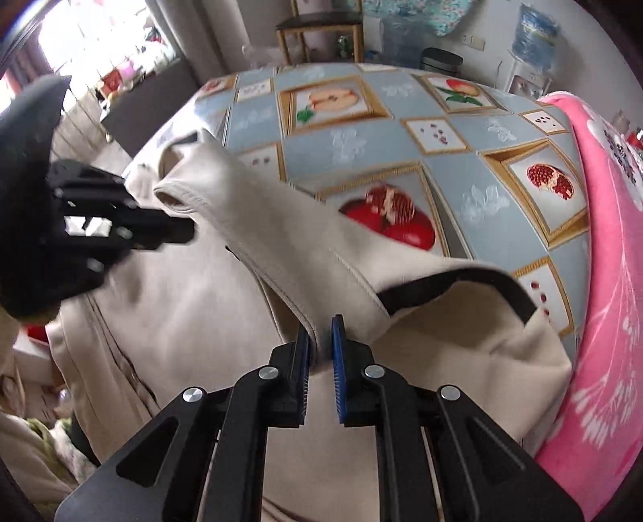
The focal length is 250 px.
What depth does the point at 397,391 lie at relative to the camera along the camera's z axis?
0.215 feet

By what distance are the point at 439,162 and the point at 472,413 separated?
9.37 inches

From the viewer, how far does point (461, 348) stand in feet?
0.435

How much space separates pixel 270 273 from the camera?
12.3 cm

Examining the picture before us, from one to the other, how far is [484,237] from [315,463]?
0.212 m

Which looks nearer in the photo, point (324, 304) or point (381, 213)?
point (324, 304)

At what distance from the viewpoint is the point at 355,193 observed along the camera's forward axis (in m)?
0.211

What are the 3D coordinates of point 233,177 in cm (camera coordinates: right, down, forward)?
(-5.7, -6.0, 15.3)

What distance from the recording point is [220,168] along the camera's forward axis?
15.7cm

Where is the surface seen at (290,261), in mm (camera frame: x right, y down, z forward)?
(-16, -2, 137)

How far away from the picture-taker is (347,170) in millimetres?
224

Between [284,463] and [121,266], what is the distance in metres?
0.233

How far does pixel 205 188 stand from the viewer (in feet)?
0.461

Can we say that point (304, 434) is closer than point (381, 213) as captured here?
Yes

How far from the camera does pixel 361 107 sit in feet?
0.871

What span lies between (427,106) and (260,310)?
320 mm

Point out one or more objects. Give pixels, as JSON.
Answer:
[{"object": "bright window", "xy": [100, 36]}, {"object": "dark seat", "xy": [319, 20]}]

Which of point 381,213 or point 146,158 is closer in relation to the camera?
point 381,213
